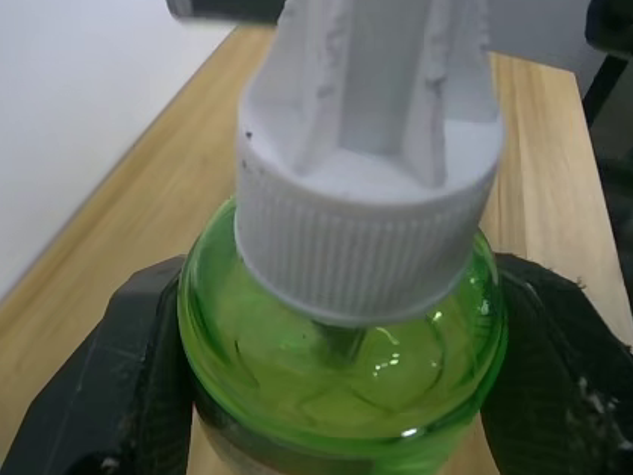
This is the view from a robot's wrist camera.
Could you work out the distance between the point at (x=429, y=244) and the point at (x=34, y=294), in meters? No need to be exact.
0.25 meters.

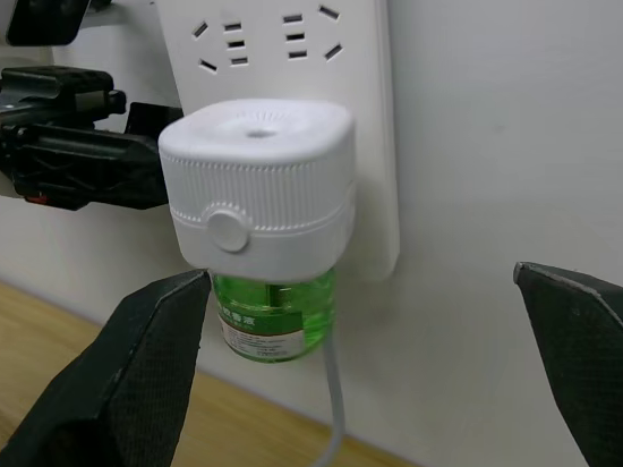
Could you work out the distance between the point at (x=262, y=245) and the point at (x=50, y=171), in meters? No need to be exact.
0.10 meters.

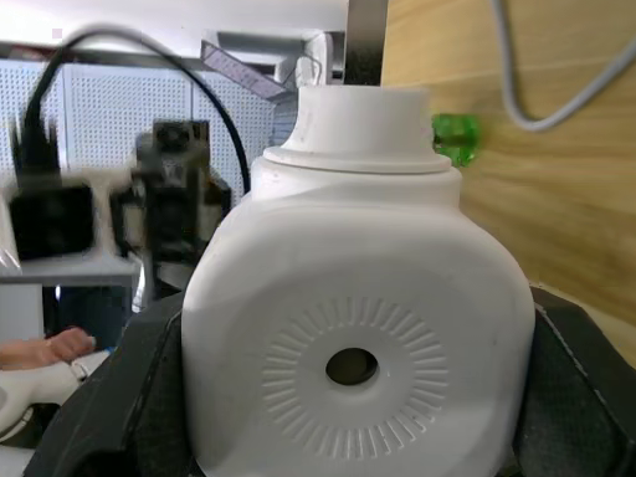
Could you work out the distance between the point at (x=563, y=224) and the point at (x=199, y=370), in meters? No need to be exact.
0.32 meters.

